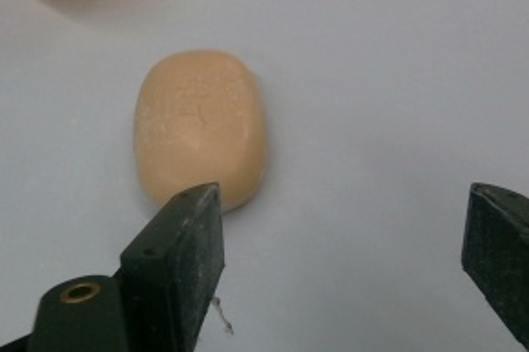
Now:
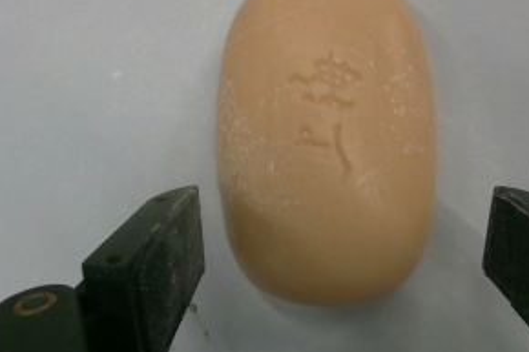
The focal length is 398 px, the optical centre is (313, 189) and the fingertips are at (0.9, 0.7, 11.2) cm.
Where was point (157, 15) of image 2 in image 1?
[114, 83]
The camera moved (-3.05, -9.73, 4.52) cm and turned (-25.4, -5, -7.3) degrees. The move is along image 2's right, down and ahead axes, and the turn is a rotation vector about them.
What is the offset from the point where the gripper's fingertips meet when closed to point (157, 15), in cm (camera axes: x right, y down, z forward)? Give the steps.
In image 1: (114, 83)
Lens distortion: small
Corrected for the turn = (114, 83) rotated by (25.4, 5, 7.3) degrees = (139, -169)
Parallax in y = -169 − 15 = -184 px
Pixels from centre = -169 − 189 = -358 px
Depth = (focal length × move down − pixels from centre × move ahead) ÷ parallax = (398 × (-9.73) − (-358) × 4.52) ÷ (-184) = (-3872.54 − (-1618.16)) ÷ (-184) = -2254.38 ÷ (-184) = 12.3 cm
Right of the camera = (x − centre x) × depth ÷ focal length = (157 − 313) × 12.3 ÷ 398 = -4.8 cm
Down from the camera = (y − centre y) × depth ÷ focal length = (15 − 189) × 12.3 ÷ 398 = -5.4 cm
Offset = (right, down, depth) − fingertips = (-4.8, -5.4, 12.3) − (0.9, 0.7, 11.2) = (-5.7, -6.1, 1.1) cm
Between the fingers? no
